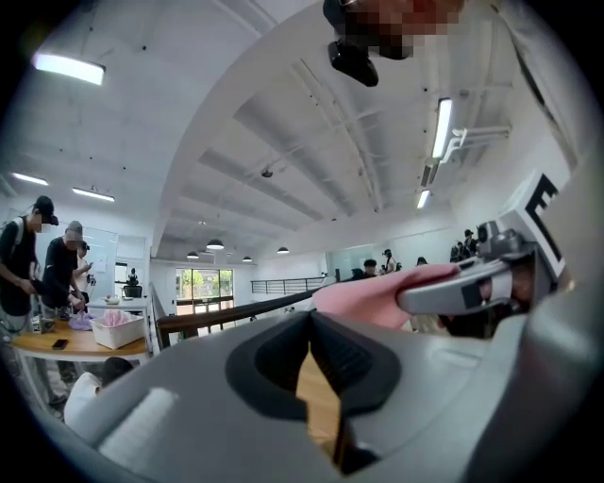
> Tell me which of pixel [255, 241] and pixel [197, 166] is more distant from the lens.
Looks like pixel [255, 241].
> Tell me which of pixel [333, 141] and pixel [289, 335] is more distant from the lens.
Looks like pixel [333, 141].
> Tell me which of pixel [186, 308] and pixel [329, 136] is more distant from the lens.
Looks like pixel [186, 308].
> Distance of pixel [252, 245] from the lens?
Roughly 26.0 feet from the viewpoint.
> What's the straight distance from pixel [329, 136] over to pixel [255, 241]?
21.8 feet
